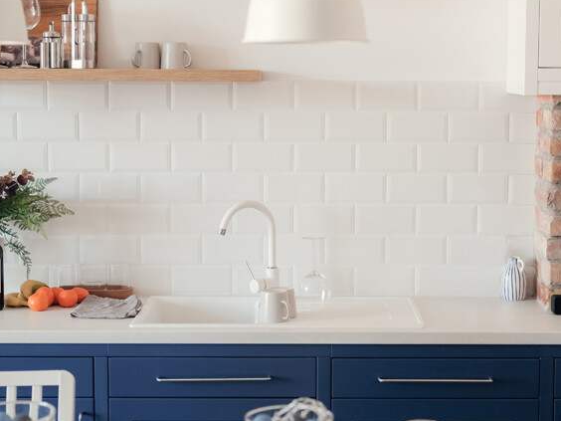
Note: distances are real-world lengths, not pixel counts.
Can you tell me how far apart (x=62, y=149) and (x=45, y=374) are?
4.61 ft

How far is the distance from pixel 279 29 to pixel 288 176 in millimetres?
1994

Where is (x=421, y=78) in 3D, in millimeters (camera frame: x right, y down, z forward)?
(515, -484, 3506)

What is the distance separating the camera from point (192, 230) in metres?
3.56

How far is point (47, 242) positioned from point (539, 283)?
1.80 m

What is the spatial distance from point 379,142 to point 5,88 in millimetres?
1377

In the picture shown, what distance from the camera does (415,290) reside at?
11.7ft

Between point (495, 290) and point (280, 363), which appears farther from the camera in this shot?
point (495, 290)

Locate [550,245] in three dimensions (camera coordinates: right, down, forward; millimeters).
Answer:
(927, 120, 3291)

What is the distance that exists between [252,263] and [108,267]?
0.53 m

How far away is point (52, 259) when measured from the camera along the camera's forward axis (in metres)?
3.58

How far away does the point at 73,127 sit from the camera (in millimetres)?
3527

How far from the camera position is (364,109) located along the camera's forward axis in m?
3.50

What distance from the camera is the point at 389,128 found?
11.5ft

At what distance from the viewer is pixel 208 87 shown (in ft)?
11.5

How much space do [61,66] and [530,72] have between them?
63.4 inches

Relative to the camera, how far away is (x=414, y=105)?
11.5 feet

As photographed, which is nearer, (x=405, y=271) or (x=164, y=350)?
(x=164, y=350)

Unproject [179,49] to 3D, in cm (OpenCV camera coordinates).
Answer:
(-36, -57, 342)

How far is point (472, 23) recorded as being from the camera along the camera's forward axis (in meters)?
3.48
